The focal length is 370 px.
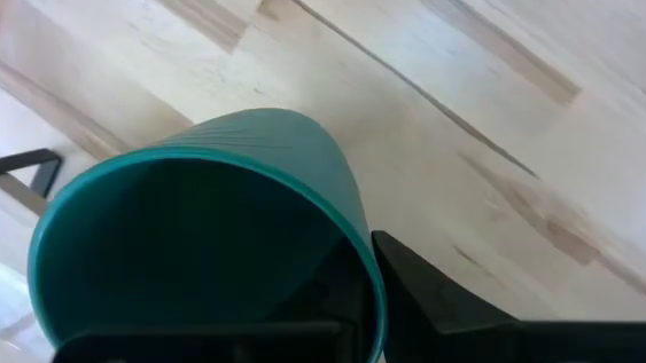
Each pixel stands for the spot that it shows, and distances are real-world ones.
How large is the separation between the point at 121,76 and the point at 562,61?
0.774 ft

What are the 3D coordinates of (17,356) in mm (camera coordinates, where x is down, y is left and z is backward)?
(101, 175, -216)

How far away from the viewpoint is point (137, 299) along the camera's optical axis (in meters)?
0.119

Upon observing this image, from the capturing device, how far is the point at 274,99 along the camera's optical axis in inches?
8.00

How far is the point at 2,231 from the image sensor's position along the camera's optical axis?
0.198 metres

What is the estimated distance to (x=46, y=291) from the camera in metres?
0.093

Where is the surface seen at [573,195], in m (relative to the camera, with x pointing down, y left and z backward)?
(0.007, -0.128, -0.185)

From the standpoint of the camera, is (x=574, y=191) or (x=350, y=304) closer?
(x=350, y=304)

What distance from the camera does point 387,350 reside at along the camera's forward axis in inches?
3.27

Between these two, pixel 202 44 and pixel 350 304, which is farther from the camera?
pixel 202 44

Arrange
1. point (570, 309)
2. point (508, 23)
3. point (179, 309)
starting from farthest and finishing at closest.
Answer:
point (570, 309), point (508, 23), point (179, 309)

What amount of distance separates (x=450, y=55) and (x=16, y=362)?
0.294m

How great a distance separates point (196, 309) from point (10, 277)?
0.484 feet

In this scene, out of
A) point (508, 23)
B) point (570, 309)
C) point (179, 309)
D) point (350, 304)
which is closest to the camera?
point (350, 304)

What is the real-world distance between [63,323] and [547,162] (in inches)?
8.13

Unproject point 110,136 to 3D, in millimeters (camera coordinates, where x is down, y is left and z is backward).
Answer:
(-27, 128, -226)

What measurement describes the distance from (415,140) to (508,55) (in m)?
0.060

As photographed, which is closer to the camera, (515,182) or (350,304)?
(350,304)

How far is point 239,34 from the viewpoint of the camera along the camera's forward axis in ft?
0.653

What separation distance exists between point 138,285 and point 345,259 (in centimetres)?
7.7

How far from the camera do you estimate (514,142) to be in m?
0.185

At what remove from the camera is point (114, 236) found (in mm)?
117

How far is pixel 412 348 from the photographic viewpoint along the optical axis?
6.5 centimetres
